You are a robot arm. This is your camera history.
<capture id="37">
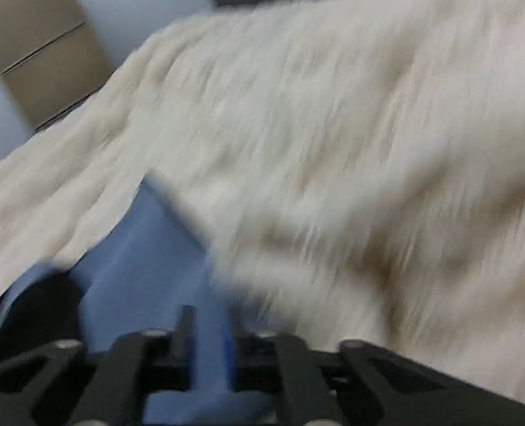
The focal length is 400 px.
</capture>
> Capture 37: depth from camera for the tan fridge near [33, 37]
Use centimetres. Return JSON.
{"result_cm": 106.5}
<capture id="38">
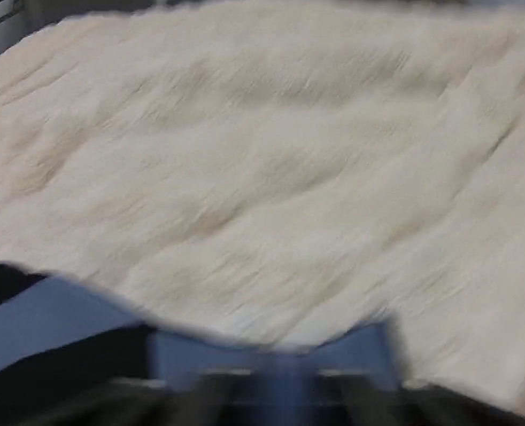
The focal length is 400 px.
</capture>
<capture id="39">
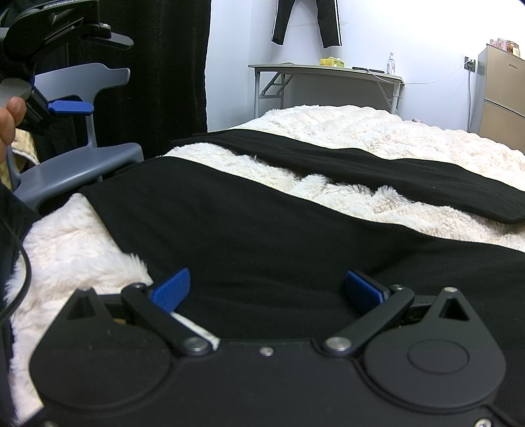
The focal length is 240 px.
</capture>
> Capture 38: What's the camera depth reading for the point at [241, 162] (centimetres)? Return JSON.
{"result_cm": 29.7}
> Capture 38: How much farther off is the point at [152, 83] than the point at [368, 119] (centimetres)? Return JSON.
{"result_cm": 6.2}
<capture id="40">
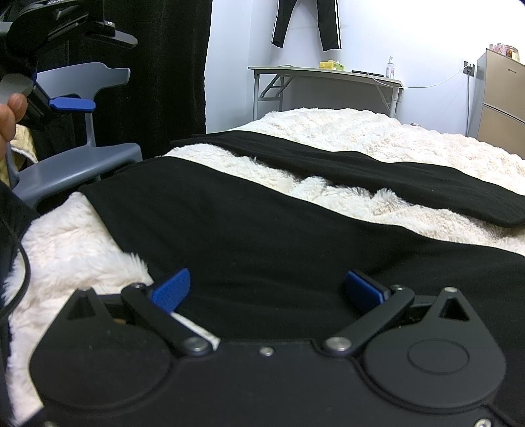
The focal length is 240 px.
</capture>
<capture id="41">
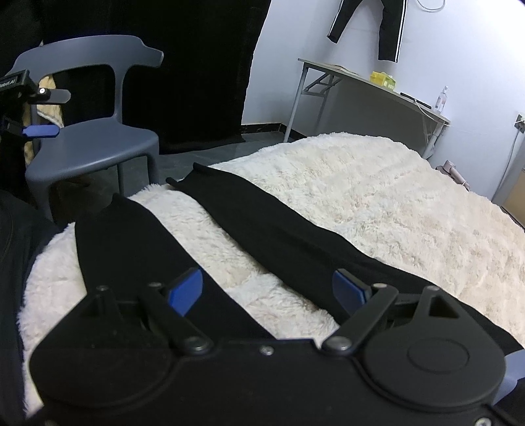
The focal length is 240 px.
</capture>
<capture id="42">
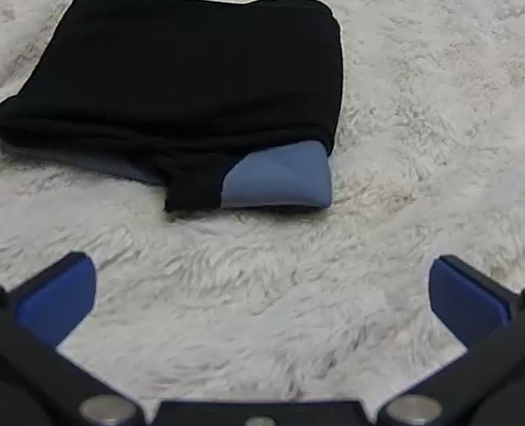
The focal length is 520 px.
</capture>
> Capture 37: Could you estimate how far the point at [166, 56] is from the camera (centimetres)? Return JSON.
{"result_cm": 63.5}
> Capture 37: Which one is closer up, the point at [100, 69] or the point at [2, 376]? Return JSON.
{"result": "point at [2, 376]"}
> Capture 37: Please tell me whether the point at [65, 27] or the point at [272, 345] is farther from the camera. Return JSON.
{"result": "point at [65, 27]"}
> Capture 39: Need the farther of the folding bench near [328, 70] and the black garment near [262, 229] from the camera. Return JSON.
{"result": "folding bench"}
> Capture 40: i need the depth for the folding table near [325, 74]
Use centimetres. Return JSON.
{"result_cm": 127.6}
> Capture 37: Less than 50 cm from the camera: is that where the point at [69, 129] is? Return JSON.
{"result": false}
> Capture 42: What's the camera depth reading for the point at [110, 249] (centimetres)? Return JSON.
{"result_cm": 32.1}
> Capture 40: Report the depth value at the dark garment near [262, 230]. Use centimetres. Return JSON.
{"result_cm": 17.4}
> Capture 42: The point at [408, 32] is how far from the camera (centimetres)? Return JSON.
{"result_cm": 47.4}
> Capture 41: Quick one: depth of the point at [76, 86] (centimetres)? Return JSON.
{"result_cm": 61.6}
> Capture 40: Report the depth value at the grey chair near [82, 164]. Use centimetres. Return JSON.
{"result_cm": 45.5}
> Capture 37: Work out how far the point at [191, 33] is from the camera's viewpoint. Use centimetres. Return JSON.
{"result_cm": 65.9}
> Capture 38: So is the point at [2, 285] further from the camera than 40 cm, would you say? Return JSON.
{"result": false}
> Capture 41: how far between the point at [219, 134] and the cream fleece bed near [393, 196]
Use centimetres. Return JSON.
{"result_cm": 153.8}
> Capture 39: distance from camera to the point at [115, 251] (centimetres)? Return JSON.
{"result_cm": 14.7}
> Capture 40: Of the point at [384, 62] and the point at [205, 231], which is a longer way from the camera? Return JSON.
{"result": "point at [384, 62]"}
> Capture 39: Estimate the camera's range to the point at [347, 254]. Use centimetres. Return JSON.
{"result_cm": 15.7}
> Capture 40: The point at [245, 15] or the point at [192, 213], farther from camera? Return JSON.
{"result": "point at [245, 15]"}
